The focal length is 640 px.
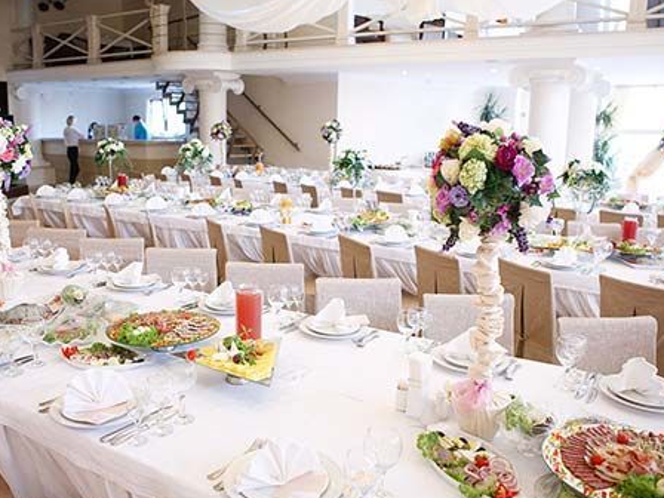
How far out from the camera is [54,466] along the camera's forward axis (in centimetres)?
217

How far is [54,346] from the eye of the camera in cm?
257

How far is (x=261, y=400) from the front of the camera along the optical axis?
2150 millimetres

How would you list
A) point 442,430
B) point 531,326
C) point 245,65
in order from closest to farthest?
point 442,430 → point 531,326 → point 245,65

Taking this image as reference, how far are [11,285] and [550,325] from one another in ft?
9.83

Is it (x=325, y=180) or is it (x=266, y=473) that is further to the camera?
(x=325, y=180)

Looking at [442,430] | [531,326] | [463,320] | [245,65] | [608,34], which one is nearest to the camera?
[442,430]

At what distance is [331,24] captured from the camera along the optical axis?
13724 millimetres

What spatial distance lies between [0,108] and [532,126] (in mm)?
12380

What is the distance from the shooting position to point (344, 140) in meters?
13.9

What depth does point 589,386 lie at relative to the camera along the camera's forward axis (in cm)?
224

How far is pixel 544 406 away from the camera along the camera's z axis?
205 cm

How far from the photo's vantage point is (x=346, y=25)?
1086cm

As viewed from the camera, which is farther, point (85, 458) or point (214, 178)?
point (214, 178)

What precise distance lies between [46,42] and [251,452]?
710 inches

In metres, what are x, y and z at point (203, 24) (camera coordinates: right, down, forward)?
(-2.54, -4.44, 12.42)

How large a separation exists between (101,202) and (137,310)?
482cm

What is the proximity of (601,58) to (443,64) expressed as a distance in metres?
2.30

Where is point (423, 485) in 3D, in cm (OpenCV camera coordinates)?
(24, 62, 170)

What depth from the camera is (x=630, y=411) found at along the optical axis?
215 cm

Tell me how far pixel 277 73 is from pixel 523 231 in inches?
467

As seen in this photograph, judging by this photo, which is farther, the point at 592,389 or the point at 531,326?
the point at 531,326

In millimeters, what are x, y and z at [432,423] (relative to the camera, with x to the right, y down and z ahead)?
(312, 546, 2036)
